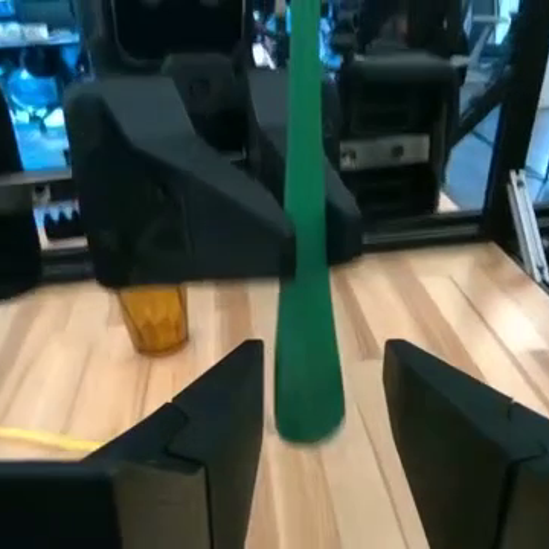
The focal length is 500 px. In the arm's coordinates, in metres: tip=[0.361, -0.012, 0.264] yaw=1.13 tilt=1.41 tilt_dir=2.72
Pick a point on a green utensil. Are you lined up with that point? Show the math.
Green utensil: pixel (307, 359)
Where the gripper would land if lowered vertically: (328, 365)
Error right in the image ≈ -0.004 m
Error up in the image ≈ -0.004 m
Image right, in the arm's axes = (cos(yaw), sin(yaw)) = (cos(1.13), sin(1.13)) = (0.427, 0.904)
Image up, in the arm's axes = (-sin(yaw), cos(yaw)) = (-0.904, 0.427)
Move = error right × image right + error up × image up = -0.004 × (0.427, 0.904) + (-0.004) × (-0.904, 0.427) = (0.002, -0.005) m
Goal = tip + move = (0.361, -0.012) + (0.002, -0.005) = (0.363, -0.017) m
Length of the move = √(0.002² + (-0.005)²) = 0.005 m
Lined up (within 0.02 m)? 0.005 < 0.02, so yes
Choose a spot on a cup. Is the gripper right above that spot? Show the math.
Cup: pixel (151, 304)
Where the gripper would land if lowered vertically: (328, 365)
Error right in the image ≈ -0.163 m
Error up in the image ≈ 0.336 m
Image right, in the arm's axes = (cos(yaw), sin(yaw)) = (cos(1.13), sin(1.13)) = (0.427, 0.904)
Image up, in the arm's axes = (-sin(yaw), cos(yaw)) = (-0.904, 0.427)
Move = error right × image right + error up × image up = -0.163 × (0.427, 0.904) + 0.336 × (-0.904, 0.427) = (-0.373, -0.004) m
Goal = tip + move = (0.361, -0.012) + (-0.373, -0.004) = (-0.012, -0.016) m
Length of the move = √((-0.373)² + (-0.004)²) = 0.373 m
Lined up (within 0.02 m)? 0.373 ≥ 0.02, so no
